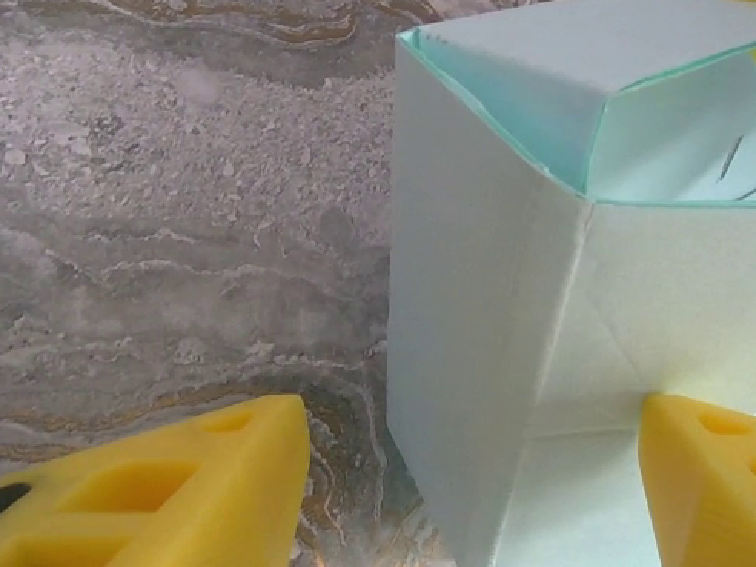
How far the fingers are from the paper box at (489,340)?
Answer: 1.5 cm
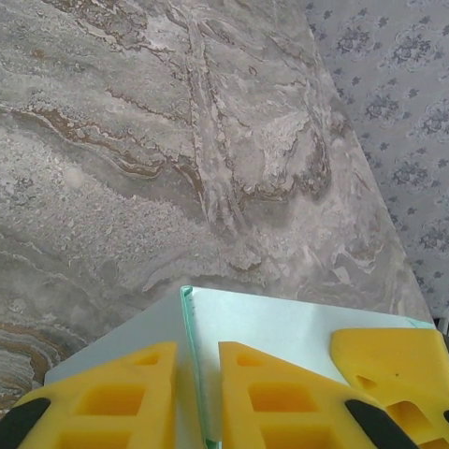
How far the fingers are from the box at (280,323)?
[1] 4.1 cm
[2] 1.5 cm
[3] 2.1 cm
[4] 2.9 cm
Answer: [1] 4.1 cm
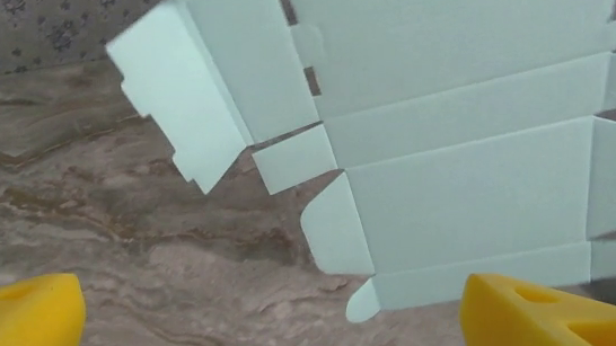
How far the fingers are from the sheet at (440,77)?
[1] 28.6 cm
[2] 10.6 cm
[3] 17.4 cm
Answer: [3] 17.4 cm
